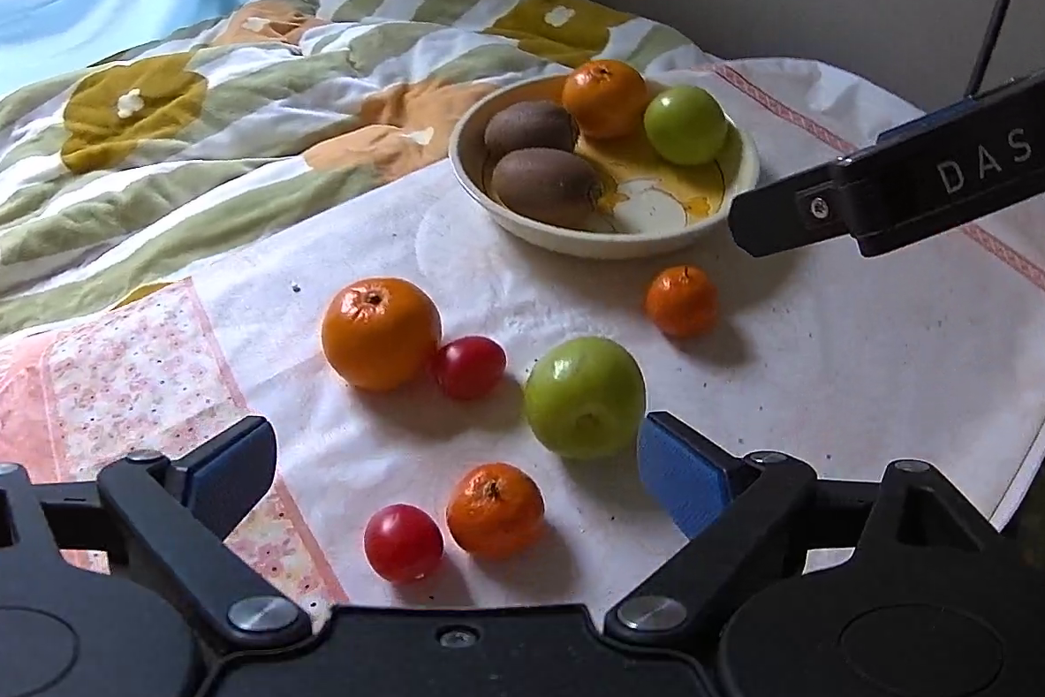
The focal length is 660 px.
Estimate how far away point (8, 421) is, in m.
0.312
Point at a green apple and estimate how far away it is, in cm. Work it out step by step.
Pixel: (583, 393)
Edge pixels: (577, 338), (592, 458)
Size in the image = √((592 - 577)² + (458 - 338)²) = 121 px
Real size ≈ 5.0 cm
Depth = focal length · real size / size in the image = 660 · 5.0 / 121 = 27.3 cm
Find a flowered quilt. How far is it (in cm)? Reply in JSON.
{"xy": [43, 206], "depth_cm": 77.5}
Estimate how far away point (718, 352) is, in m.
0.314
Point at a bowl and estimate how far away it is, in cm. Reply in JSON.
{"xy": [656, 206], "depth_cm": 39.2}
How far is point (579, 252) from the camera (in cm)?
35.2
